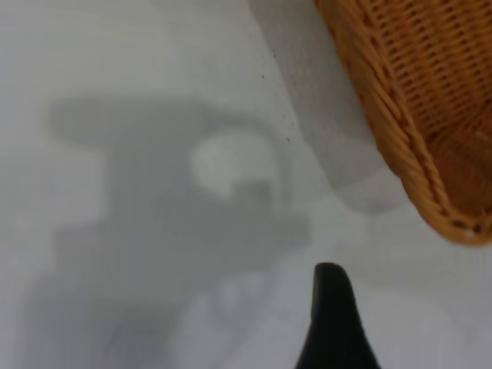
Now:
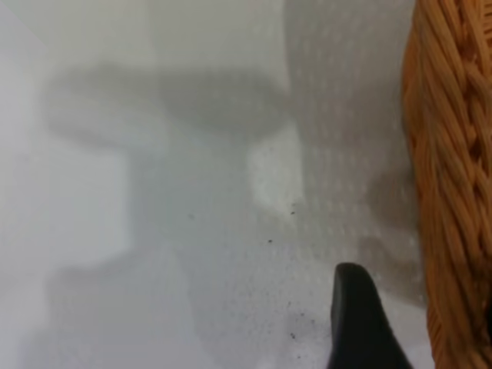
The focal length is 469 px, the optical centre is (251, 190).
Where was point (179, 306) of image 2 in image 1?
[206, 135]
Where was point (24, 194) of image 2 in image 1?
[92, 69]
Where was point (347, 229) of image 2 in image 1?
[311, 70]
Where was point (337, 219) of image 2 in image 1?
[303, 64]
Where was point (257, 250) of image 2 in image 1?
[251, 92]
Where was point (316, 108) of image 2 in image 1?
out of view
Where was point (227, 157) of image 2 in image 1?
[220, 28]
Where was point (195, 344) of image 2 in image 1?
[221, 160]
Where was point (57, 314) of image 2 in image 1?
[128, 148]
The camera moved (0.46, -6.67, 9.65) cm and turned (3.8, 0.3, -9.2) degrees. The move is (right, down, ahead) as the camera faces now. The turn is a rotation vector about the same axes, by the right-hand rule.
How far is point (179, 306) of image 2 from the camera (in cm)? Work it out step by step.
Same point in image 1: (206, 135)
Lens distortion: small
Without the rotation = (206, 135) rotated by (-3.8, -0.3, 9.2) degrees = (211, 160)
Shift in y = 160 − 306 = -146 px
Pixels from centre = 160 − 190 = -30 px
Depth = (focal length × move down − pixels from centre × move ahead) ÷ shift = (469 × (-6.67) − (-30) × 9.65) ÷ (-146) = (-3128.23 − (-289.5)) ÷ (-146) = -2838.73 ÷ (-146) = 19.4 cm
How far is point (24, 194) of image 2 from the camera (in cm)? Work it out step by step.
Same point in image 1: (92, 69)
Lens distortion: small
Without the rotation = (92, 69) rotated by (-3.8, -0.3, 9.2) degrees = (111, 78)
Shift in y = 78 − 194 = -116 px
Pixels from centre = 78 − 190 = -112 px
Depth = (focal length × move down − pixels from centre × move ahead) ÷ shift = (469 × (-6.67) − (-112) × 9.65) ÷ (-116) = (-3128.23 − (-1080.8)) ÷ (-116) = -2047.43 ÷ (-116) = 17.7 cm
